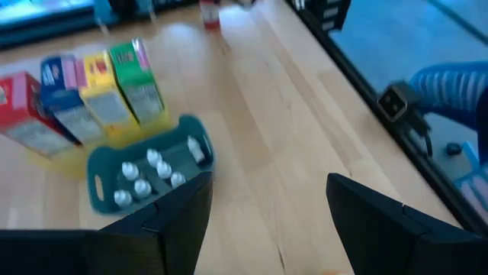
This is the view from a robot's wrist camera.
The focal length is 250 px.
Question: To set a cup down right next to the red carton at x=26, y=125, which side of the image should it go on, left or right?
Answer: left

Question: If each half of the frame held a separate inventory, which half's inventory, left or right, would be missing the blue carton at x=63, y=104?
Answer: right

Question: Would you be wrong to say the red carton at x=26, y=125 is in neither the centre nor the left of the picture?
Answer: yes

